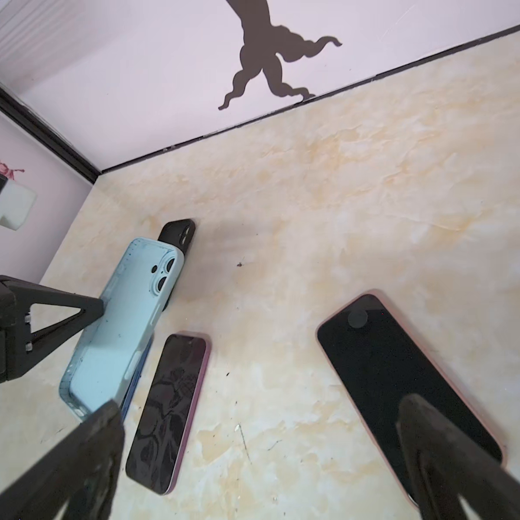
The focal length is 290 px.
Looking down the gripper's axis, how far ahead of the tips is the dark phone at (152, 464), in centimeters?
11.8 centimeters
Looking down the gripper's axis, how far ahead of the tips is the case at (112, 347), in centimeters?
13.2 centimeters
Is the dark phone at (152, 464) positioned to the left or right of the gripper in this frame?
left
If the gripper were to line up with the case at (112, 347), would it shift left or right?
left
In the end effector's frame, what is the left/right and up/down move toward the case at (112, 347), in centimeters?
left by 12.8 centimeters / down by 10.2 centimeters
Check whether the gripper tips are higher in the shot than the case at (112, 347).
no
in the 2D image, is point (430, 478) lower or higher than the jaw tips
lower
